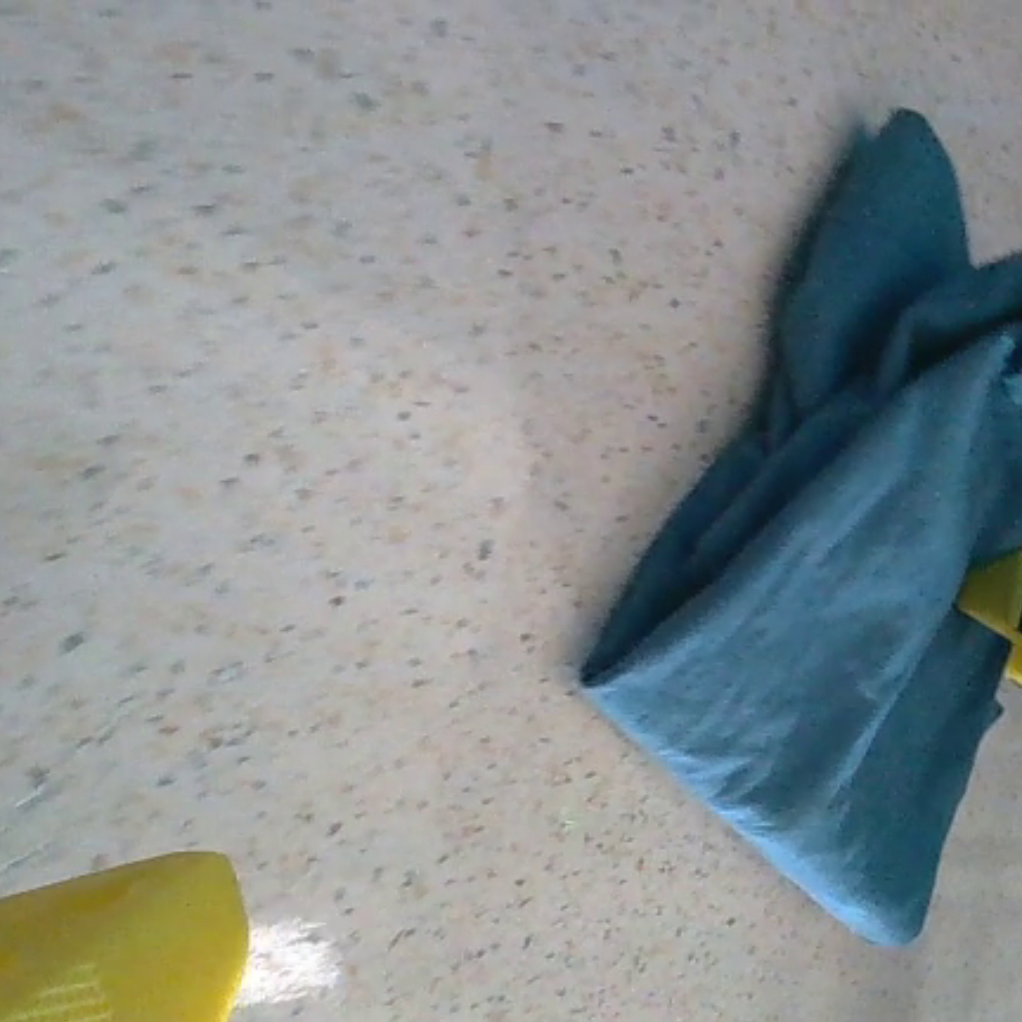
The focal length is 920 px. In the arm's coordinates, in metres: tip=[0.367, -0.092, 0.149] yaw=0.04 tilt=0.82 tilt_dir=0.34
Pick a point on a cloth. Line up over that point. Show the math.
Cloth: at (784, 651)
Where the gripper would land: (174, 617)
Gap right in the picture ≈ 0.160 m
Gap up in the picture ≈ -0.038 m
Picture right, in the arm's axes = (cos(yaw), sin(yaw)) = (cos(0.04), sin(0.04)) = (0.999, 0.040)
Picture up, in the arm's axes = (-sin(yaw), cos(yaw)) = (-0.040, 0.999)
Move = gap right × picture right + gap up × picture up = 0.160 × (0.999, 0.040) + (-0.038) × (-0.040, 0.999) = (0.161, -0.032) m
Target = tip + move = (0.367, -0.092) + (0.161, -0.032) = (0.528, -0.124) m
Length of the move = √(0.161² + (-0.032)²) = 0.164 m
Lined up to begin with (within 0.02 m)? 0.164 ≥ 0.02, so no
